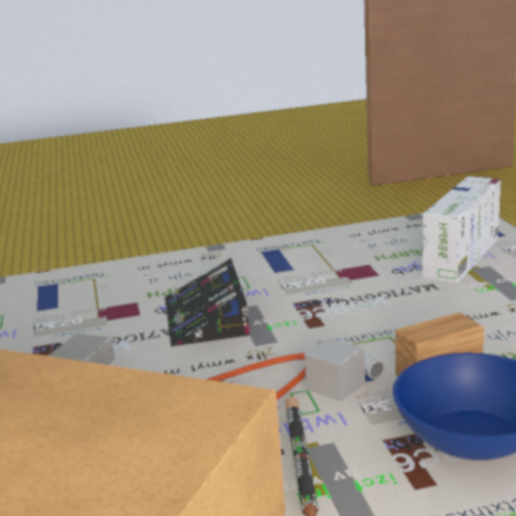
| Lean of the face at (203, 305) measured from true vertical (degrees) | 65 |
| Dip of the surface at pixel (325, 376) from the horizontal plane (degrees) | 90 |
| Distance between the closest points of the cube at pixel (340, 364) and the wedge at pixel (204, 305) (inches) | 4 |
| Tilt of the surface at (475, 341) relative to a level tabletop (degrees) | 90 |
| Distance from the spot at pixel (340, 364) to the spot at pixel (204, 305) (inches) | 7 |
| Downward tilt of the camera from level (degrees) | 22 |
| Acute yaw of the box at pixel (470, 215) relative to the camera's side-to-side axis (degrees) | 58 |
